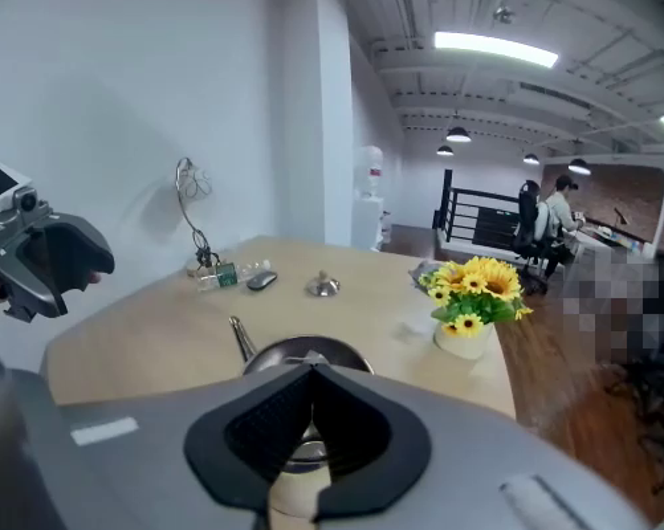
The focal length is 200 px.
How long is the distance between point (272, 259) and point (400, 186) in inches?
212.78

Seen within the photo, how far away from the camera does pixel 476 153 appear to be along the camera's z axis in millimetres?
4116

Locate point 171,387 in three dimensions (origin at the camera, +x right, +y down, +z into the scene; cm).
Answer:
(-27.1, 21.2, 24.7)

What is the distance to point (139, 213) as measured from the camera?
48.2 cm

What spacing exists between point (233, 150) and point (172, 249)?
526mm

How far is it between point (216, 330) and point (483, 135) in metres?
6.309

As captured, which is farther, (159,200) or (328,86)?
(328,86)

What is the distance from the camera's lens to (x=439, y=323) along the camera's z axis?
37.0 cm

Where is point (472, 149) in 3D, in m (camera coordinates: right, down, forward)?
(3.577, -2.902, 4.129)

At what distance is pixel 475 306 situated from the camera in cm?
29.4

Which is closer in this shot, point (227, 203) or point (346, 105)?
point (227, 203)

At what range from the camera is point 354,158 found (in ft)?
5.519

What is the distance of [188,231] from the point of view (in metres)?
0.672

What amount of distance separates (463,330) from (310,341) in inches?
9.14

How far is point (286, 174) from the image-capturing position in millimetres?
1164

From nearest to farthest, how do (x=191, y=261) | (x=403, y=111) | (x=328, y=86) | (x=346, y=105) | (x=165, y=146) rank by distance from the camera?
(x=165, y=146), (x=191, y=261), (x=328, y=86), (x=346, y=105), (x=403, y=111)

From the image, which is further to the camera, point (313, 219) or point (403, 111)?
point (403, 111)

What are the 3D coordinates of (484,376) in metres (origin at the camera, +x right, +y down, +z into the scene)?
(0.273, 0.195, 0.282)

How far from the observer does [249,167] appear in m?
0.901

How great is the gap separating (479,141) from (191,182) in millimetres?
6093

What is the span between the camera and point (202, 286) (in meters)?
0.506

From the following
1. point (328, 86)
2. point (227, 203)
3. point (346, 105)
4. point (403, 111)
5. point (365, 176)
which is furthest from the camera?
point (403, 111)

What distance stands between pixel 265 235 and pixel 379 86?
3.668 m
